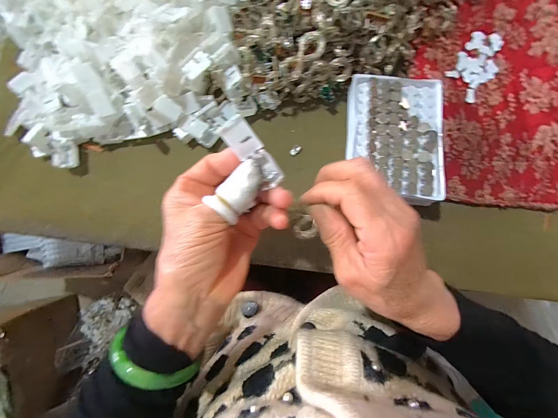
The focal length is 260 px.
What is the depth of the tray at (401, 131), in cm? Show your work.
Endpoints: (412, 79), (412, 205)
Real size: about 13.2 cm
Apparent size = 205 - 79 = 126 px
Depth = focal length * real size / apparent size = 260 * 13.2 / 126 = 27.2 cm
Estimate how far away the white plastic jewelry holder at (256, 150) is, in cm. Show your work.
Endpoints: (227, 120), (275, 187)
Real size: about 5.8 cm
Apparent size = sqrt((275 - 227)^2 + (187 - 120)^2) = 82 px
Depth = focal length * real size / apparent size = 260 * 5.8 / 82 = 18.4 cm
